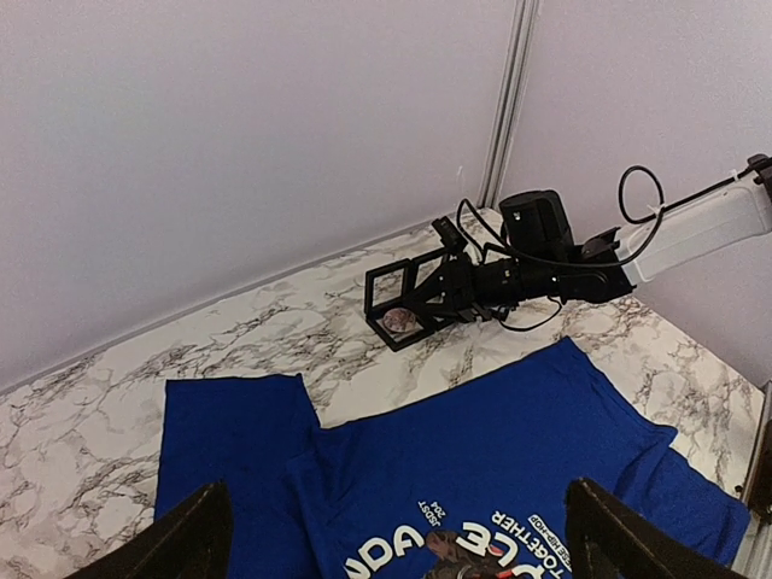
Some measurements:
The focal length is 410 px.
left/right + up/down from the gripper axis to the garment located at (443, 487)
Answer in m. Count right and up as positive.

(+0.047, -0.242)

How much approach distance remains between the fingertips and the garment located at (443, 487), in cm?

19.9

